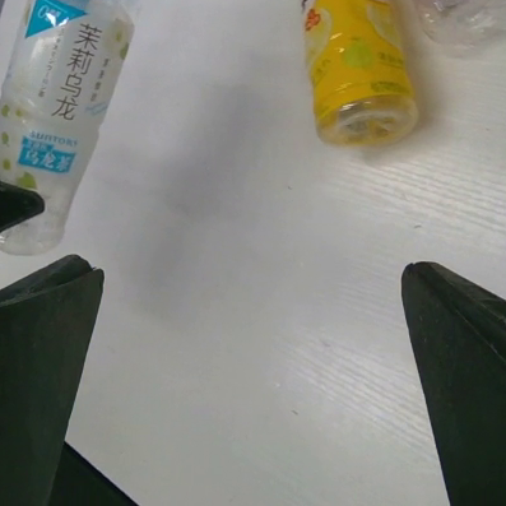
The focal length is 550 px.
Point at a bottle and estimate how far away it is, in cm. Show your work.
Pixel: (77, 28)
Endpoints: (6, 77), (106, 108)
Size in pixels = √((106 − 6)² + (108 − 77)²) = 105 px
Actual size ≈ 6.0 cm
Distance = focal length × actual size / size in pixels = 550 × 6.0 / 105 = 31.4 cm
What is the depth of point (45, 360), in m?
0.113
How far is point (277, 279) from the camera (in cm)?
43.4
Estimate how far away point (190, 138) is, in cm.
50.5
